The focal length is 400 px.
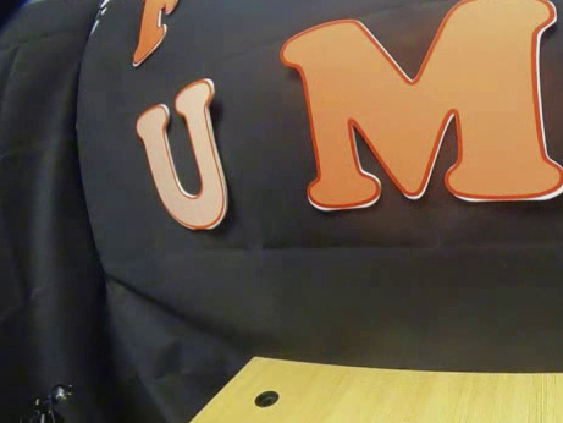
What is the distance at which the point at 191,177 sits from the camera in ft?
2.361

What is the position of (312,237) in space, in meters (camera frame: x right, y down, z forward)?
(0.049, 0.047, 0.622)

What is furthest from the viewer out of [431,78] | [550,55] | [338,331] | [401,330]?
[338,331]

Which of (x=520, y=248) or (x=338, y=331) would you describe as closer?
(x=520, y=248)

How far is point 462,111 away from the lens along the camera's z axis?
41.5cm

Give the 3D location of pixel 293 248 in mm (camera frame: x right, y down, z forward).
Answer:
(21, 68, 653)

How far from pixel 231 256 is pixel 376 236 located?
0.997 ft

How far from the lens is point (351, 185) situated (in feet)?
1.764

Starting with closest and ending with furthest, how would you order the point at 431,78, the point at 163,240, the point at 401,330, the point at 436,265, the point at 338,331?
the point at 431,78
the point at 436,265
the point at 401,330
the point at 338,331
the point at 163,240

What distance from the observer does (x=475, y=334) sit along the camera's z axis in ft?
1.792

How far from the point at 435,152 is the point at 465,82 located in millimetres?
105

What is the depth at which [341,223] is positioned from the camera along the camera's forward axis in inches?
22.77

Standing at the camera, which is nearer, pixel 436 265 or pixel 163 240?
pixel 436 265

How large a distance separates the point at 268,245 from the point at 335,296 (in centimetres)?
15.3

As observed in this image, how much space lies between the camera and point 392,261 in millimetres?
561

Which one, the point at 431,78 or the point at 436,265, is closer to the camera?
the point at 431,78

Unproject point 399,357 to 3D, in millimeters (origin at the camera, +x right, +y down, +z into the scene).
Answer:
(207, 305, 658)

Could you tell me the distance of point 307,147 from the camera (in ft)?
1.817

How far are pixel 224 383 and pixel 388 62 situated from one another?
0.909m

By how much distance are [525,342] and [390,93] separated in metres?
0.482

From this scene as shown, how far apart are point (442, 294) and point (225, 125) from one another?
0.460 metres

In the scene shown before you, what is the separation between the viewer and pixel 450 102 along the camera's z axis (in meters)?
0.419

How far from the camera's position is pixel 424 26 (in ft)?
1.328
